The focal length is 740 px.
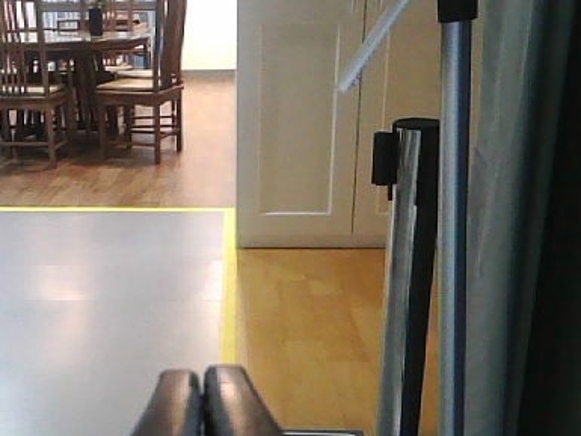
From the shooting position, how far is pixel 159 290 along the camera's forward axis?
8.291 feet

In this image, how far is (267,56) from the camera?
2690 mm

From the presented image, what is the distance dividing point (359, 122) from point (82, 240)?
1189mm

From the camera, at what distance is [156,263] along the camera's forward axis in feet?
8.960

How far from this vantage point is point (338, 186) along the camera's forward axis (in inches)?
112.00

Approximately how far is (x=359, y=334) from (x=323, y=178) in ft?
2.467

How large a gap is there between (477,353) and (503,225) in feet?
0.719

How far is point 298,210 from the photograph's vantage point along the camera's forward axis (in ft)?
9.437

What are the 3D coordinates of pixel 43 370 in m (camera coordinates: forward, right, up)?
(1.986, -0.678, -0.421)

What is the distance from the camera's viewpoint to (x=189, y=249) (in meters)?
2.888

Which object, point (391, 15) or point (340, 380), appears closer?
point (391, 15)

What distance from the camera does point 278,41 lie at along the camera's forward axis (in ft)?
8.773

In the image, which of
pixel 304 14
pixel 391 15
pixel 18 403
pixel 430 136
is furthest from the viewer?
pixel 304 14

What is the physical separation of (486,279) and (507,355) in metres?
0.125

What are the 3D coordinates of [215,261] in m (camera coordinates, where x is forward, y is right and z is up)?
(2.760, -0.280, -0.165)

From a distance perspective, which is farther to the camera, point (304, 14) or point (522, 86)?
point (304, 14)

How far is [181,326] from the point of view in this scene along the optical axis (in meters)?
2.275

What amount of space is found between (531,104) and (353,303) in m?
1.478

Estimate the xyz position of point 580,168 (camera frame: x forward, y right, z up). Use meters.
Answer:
(1.028, 0.370, 0.063)

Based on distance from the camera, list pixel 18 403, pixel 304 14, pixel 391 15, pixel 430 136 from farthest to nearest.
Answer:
pixel 304 14
pixel 18 403
pixel 430 136
pixel 391 15

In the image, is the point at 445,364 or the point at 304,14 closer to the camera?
the point at 445,364

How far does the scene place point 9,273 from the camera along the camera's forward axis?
2625 mm

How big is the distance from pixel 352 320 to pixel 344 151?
0.716 metres
